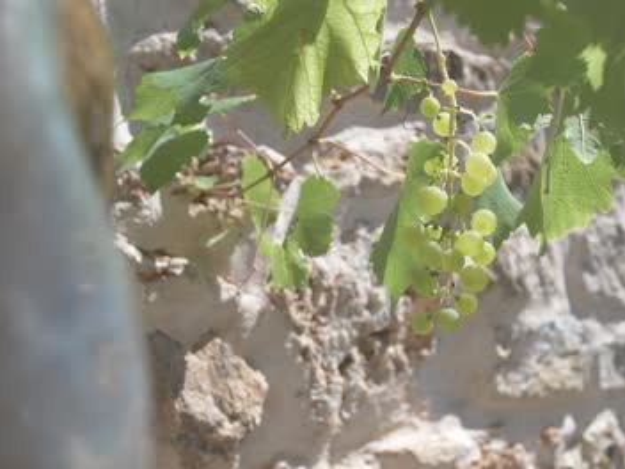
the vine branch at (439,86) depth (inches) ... 35.6
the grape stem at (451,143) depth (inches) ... 34.9
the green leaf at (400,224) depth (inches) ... 36.6
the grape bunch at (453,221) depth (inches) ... 34.6
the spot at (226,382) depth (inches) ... 41.3
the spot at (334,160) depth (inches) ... 45.4
